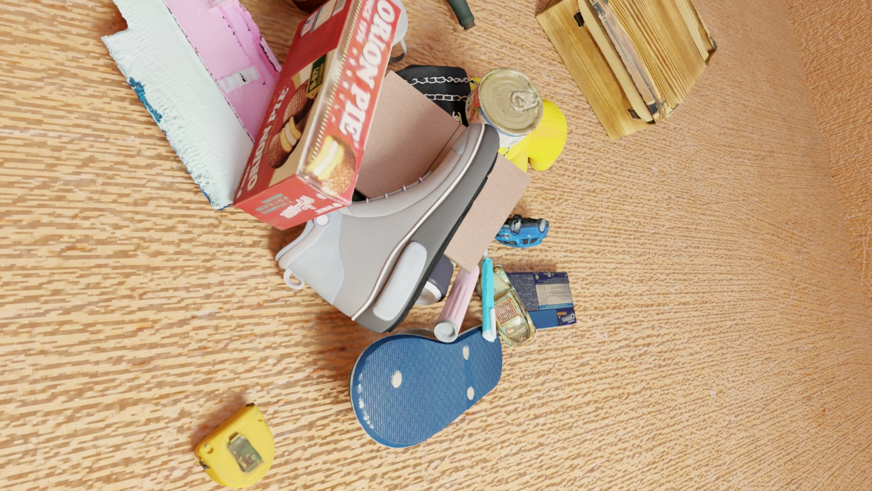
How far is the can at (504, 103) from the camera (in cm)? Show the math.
Edges: (477, 84), (534, 129)
Actual size across the view ≈ 8.7 cm
Size in pixels = sqrt((534 - 477)^2 + (129 - 84)^2) = 73 px
Focal length ≈ 630 px
Depth = focal length * actual size / size in pixels = 630 * 8.7 / 73 = 75.1 cm
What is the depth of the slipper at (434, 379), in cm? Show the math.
Edges: (349, 376), (500, 376)
Actual size across the view ≈ 17.0 cm
Size in pixels = 500 - 349 = 151 px
Depth = focal length * actual size / size in pixels = 630 * 17.0 / 151 = 70.9 cm
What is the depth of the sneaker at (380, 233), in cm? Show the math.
Edges: (480, 123), (360, 325)
Actual size across the view ≈ 24.6 cm
Size in pixels = sqrt((480 - 360)^2 + (325 - 123)^2) = 235 px
Depth = focal length * actual size / size in pixels = 630 * 24.6 / 235 = 65.9 cm
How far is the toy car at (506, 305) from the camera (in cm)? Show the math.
Edges: (481, 267), (522, 344)
Actual size across the view ≈ 11.2 cm
Size in pixels = sqrt((522 - 481)^2 + (344 - 267)^2) = 87 px
Depth = focal length * actual size / size in pixels = 630 * 11.2 / 87 = 81.1 cm
